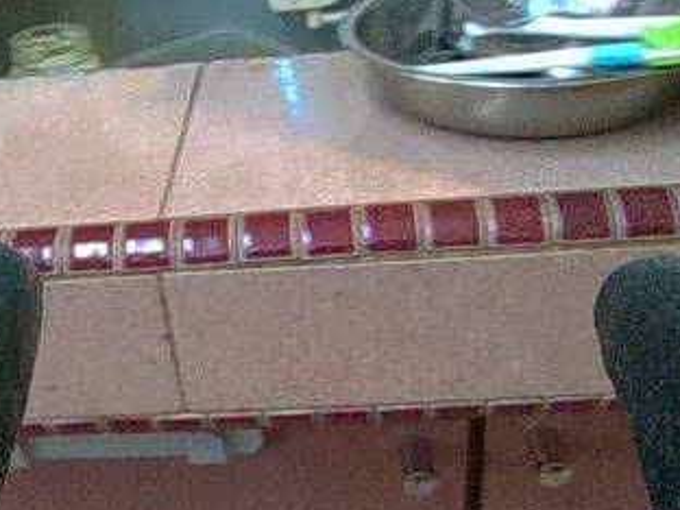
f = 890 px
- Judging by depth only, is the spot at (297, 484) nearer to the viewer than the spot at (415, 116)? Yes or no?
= No.
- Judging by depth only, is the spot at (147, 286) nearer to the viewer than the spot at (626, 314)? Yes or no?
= No.
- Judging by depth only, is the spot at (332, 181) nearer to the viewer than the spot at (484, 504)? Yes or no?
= Yes.
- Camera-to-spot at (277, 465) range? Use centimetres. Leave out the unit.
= 40.3
